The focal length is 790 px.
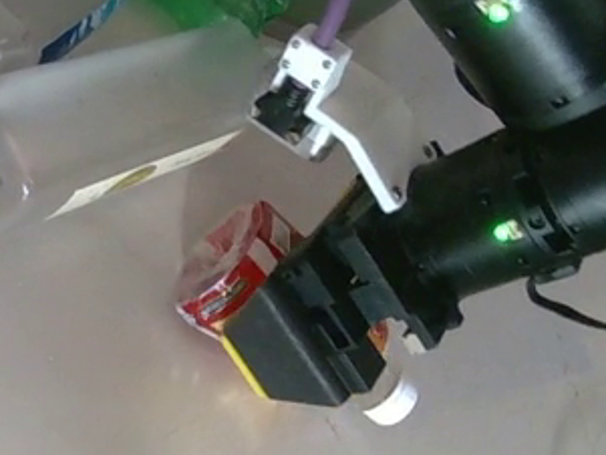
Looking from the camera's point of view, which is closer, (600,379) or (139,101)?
(139,101)

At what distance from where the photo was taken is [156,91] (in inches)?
14.28

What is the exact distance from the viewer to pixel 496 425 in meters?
0.513

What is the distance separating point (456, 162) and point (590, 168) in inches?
2.11

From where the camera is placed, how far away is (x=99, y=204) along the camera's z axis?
0.379m

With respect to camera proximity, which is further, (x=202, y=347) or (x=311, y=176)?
(x=311, y=176)

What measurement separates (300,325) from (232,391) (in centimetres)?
9.6

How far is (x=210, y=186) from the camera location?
432 mm

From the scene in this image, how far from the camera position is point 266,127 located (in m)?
0.323

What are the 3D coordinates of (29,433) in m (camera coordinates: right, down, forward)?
(-0.112, 0.085, 0.308)

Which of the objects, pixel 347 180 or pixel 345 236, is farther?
pixel 347 180

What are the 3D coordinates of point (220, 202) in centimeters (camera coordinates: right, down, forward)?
(-4.6, -1.3, 43.2)

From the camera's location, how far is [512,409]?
20.87 inches

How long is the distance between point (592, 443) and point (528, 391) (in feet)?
0.229

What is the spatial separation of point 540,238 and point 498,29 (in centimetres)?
7.7

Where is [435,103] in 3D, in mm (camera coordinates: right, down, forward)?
(96, -91, 618)

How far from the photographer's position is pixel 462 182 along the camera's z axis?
0.304m

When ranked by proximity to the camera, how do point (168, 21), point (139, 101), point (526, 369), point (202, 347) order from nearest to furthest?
1. point (139, 101)
2. point (202, 347)
3. point (168, 21)
4. point (526, 369)

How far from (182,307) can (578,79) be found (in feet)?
0.656

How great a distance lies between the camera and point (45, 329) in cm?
33.2

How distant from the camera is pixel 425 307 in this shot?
315mm

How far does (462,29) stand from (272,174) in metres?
0.223

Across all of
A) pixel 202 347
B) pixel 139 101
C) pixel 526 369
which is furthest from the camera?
pixel 526 369
